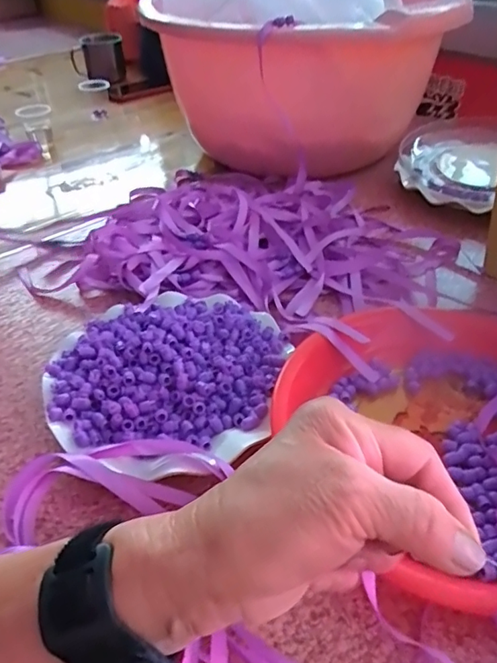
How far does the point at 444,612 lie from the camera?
0.28 metres

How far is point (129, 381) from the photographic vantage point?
375mm

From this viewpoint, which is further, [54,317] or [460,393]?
[54,317]

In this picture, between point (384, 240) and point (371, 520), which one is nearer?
point (371, 520)

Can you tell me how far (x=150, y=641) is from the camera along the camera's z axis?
21.2cm

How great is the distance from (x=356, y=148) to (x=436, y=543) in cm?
57.3

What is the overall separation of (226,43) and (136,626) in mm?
541

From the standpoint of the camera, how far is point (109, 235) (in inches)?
20.94

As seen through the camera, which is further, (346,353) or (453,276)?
(453,276)

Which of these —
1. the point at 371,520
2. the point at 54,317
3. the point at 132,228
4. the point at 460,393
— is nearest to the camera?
the point at 371,520

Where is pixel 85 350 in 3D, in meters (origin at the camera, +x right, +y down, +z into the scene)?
(-0.122, 0.014, 0.395)

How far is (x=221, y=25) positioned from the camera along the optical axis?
55.2 centimetres

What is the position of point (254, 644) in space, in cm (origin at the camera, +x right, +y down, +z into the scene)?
(0.3, 16.1, 27.1)

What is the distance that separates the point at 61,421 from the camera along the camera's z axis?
35.4 cm

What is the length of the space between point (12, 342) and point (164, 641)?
32.3 centimetres

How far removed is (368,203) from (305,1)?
227 millimetres

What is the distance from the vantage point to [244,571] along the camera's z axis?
19.4 cm

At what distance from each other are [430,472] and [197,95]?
62.4 cm

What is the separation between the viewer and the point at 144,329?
40.6 centimetres

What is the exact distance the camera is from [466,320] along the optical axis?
0.44 metres

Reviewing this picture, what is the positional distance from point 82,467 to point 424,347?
0.868 feet

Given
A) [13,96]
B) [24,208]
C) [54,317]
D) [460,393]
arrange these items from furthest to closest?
[13,96] → [24,208] → [54,317] → [460,393]

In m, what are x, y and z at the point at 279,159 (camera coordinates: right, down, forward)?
(0.037, -0.211, 0.646)
